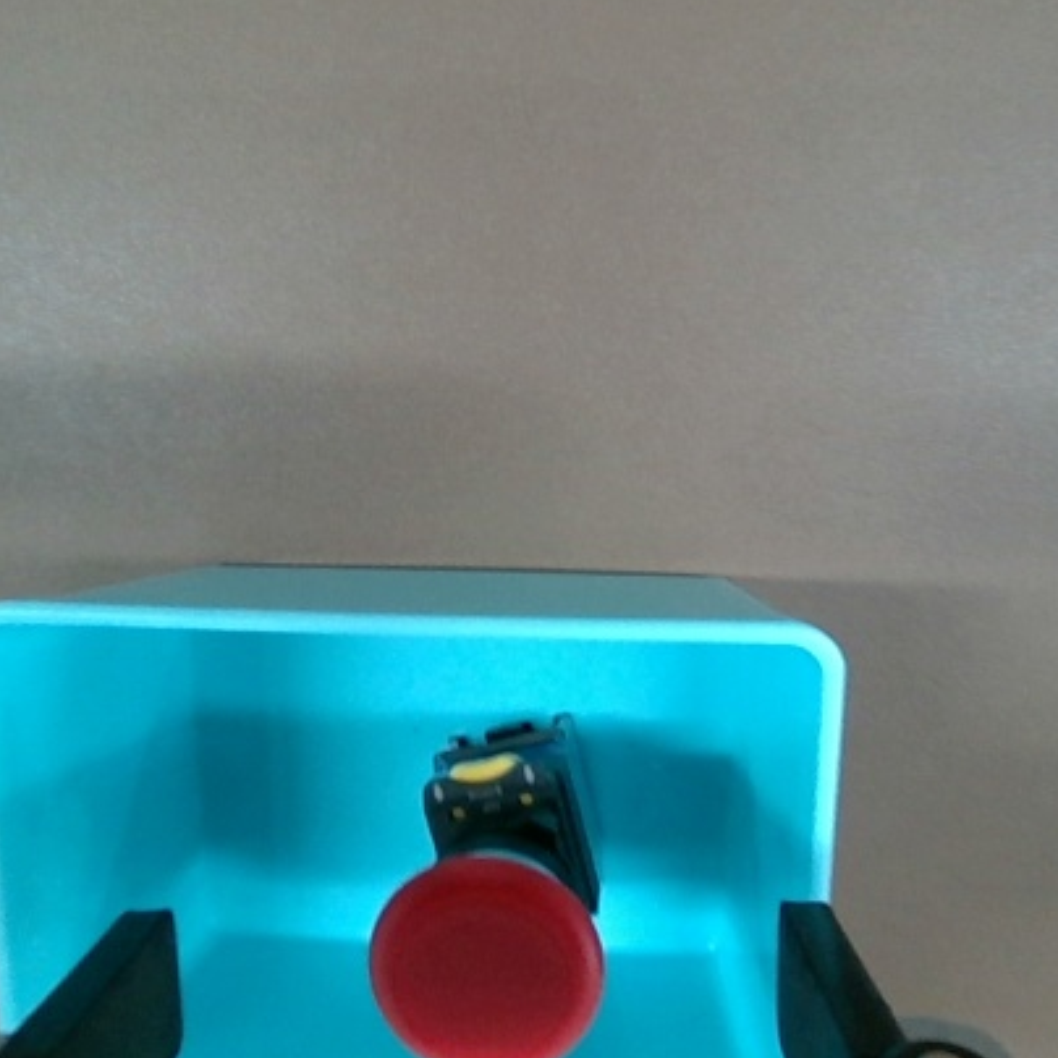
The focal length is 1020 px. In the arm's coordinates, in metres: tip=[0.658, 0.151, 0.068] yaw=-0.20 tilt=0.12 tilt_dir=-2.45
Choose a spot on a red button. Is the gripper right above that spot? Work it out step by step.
Red button: at (488, 965)
Spot straight below the gripper: (483, 929)
Offset right in the picture ≈ 0.001 m
Offset up in the picture ≈ -0.005 m
Picture right, in the arm's axes = (cos(yaw), sin(yaw)) = (cos(-0.20), sin(-0.20)) = (0.980, -0.199)
Picture up, in the arm's axes = (-sin(yaw), cos(yaw)) = (0.199, 0.980)
Move = offset right × picture right + offset up × picture up = 0.001 × (0.980, -0.199) + (-0.005) × (0.199, 0.980) = (0.000, -0.005) m
New position = tip + move = (0.658, 0.151) + (0.000, -0.005) = (0.658, 0.146) m
Distance to move = √(0.000² + (-0.005)²) = 0.005 m
Lined up (within 0.02 m)? 0.005 < 0.02, so yes
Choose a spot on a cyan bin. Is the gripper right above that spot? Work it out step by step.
Cyan bin: at (412, 608)
Spot straight below the gripper: (483, 929)
Offset right in the picture ≈ -0.015 m
Offset up in the picture ≈ 0.047 m
Picture right, in the arm's axes = (cos(yaw), sin(yaw)) = (cos(-0.20), sin(-0.20)) = (0.980, -0.199)
Picture up, in the arm's axes = (-sin(yaw), cos(yaw)) = (0.199, 0.980)
Move = offset right × picture right + offset up × picture up = -0.015 × (0.980, -0.199) + 0.047 × (0.199, 0.980) = (-0.005, 0.049) m
New position = tip + move = (0.658, 0.151) + (-0.005, 0.049) = (0.653, 0.200) m
Distance to move = √((-0.005)² + 0.049²) = 0.049 m
Lined up (within 0.02 m)? 0.049 ≥ 0.02, so no
